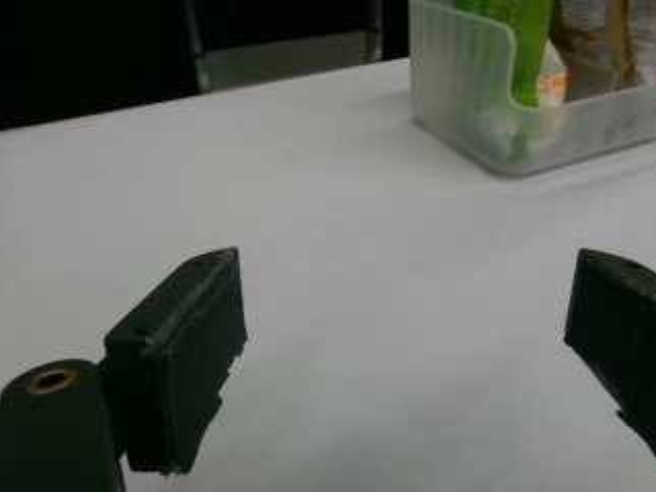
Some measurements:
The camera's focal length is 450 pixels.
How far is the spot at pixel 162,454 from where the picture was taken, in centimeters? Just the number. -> 6.9
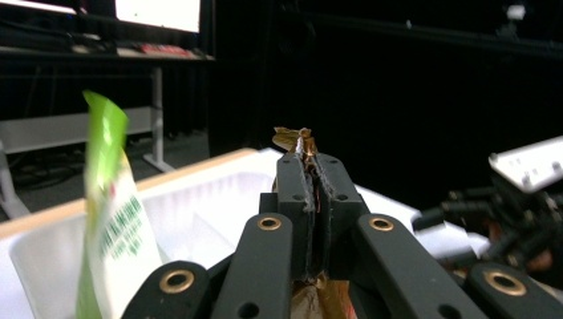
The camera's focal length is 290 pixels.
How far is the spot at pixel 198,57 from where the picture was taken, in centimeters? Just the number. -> 129.7
